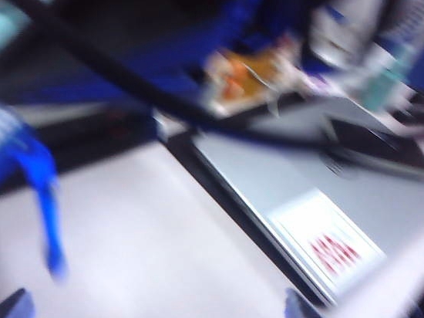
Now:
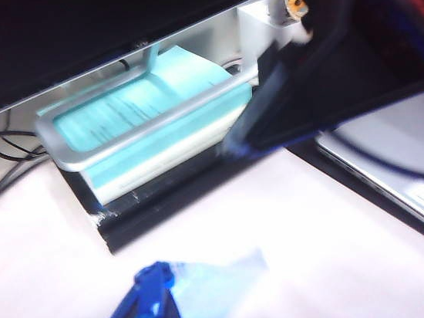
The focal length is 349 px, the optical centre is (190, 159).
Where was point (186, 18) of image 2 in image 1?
out of view
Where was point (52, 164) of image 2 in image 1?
out of view
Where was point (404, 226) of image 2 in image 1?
[260, 253]
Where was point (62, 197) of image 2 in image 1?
out of view
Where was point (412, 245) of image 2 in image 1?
[263, 276]
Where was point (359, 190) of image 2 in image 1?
[225, 205]
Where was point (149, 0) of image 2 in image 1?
out of view
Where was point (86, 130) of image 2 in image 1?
out of view
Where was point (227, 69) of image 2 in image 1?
hidden
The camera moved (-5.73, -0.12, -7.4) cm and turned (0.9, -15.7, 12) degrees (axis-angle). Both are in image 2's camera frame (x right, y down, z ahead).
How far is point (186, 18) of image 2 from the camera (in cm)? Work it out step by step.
In image 1: out of view, so can't triangulate
Estimated depth ≈ 43.6 cm
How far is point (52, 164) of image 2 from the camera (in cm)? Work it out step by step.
In image 1: out of view, so can't triangulate
Estimated depth ≈ 56.3 cm
